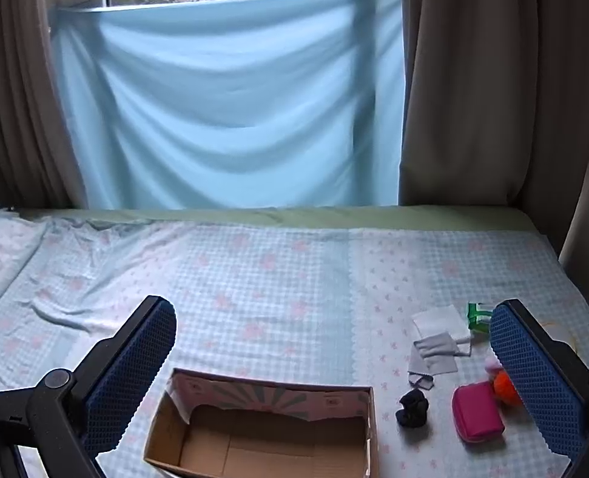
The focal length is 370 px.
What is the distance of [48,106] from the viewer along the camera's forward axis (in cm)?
101.0

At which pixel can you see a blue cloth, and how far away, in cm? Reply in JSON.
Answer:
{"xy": [232, 102], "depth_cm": 114.6}

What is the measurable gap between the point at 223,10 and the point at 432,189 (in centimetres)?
84.3

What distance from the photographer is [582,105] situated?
74.2 cm

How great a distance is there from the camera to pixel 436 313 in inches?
28.46

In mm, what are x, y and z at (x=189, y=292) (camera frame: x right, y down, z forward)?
(-245, 129, 847)

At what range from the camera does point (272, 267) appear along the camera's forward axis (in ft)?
2.93

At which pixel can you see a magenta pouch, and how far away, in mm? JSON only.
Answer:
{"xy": [477, 411], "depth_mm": 503}

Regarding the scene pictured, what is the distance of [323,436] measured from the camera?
1.802 ft

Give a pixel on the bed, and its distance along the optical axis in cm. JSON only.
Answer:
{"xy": [274, 284], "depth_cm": 85.1}

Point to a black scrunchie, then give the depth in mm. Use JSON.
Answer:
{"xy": [413, 410], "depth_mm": 529}

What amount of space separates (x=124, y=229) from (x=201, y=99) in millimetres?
486

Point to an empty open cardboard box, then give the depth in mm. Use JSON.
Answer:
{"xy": [268, 441], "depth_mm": 551}

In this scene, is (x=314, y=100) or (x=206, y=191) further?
(x=206, y=191)

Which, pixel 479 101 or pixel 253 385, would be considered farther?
pixel 479 101

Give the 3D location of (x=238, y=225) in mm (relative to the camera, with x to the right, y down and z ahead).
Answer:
(-156, -37, 1030)

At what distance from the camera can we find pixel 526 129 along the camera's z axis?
841mm

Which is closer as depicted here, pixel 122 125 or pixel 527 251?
pixel 527 251

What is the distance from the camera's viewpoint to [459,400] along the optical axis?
1.744 feet

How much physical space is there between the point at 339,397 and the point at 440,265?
44.6 cm

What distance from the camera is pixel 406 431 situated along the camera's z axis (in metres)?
0.54

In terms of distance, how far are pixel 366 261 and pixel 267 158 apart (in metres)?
0.56
